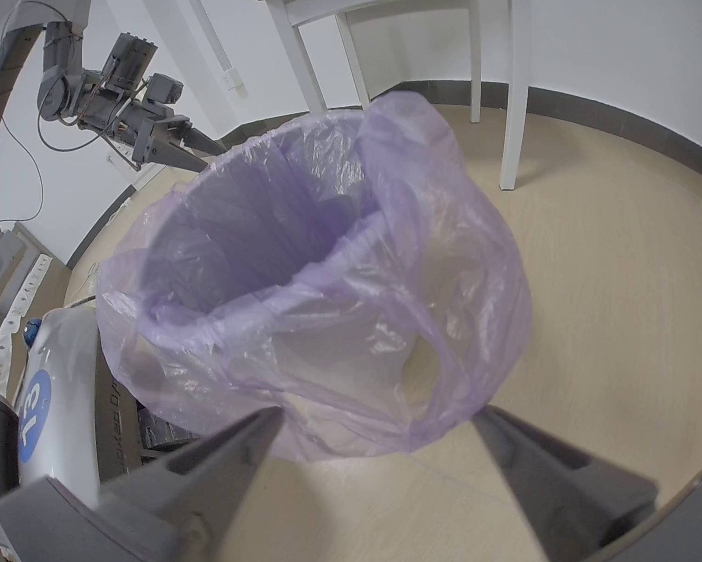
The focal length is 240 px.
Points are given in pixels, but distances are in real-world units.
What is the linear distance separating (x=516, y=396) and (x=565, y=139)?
2.331 ft

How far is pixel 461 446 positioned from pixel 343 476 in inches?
5.54

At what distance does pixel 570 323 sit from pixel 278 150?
0.407 meters

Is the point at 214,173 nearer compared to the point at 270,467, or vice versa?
the point at 214,173

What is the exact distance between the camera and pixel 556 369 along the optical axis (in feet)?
0.710

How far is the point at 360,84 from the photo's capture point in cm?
58.8

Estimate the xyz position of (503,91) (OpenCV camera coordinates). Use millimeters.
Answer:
(491, -642, 575)

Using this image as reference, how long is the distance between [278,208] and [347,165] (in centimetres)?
9.7

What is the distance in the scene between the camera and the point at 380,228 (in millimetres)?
89

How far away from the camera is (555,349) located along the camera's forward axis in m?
0.229

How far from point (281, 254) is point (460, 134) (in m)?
0.621

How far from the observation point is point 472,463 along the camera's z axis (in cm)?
19.8

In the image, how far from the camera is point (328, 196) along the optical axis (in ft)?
0.726

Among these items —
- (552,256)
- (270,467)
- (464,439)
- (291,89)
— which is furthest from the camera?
(291,89)

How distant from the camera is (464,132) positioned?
1.895 feet

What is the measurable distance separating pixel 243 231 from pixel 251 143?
0.091m

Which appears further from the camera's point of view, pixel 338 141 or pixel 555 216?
pixel 555 216

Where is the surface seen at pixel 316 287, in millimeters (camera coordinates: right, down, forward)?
(-12, 2, 82)

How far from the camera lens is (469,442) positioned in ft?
0.695

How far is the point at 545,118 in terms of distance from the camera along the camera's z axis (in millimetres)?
539

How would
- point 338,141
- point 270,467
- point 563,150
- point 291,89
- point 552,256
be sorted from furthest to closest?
point 291,89
point 563,150
point 552,256
point 270,467
point 338,141

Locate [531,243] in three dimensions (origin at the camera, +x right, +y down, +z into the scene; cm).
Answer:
(29.0, -6.4, 32.3)

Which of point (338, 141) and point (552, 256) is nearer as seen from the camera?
point (338, 141)
